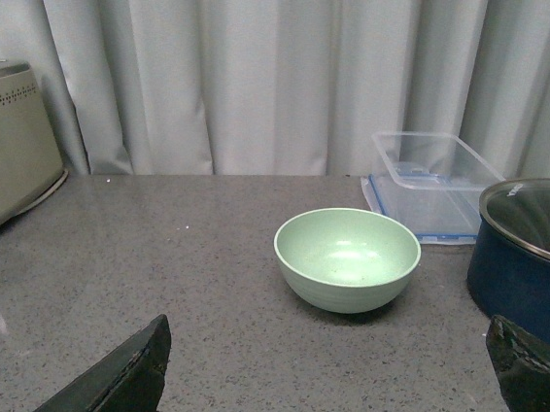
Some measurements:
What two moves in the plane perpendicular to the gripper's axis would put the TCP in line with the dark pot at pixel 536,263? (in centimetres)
right 18.5 cm / down 9.8 cm
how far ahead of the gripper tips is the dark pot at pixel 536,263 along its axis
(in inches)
6.9 in
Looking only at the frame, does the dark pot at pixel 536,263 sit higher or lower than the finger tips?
higher
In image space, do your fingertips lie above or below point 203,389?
above
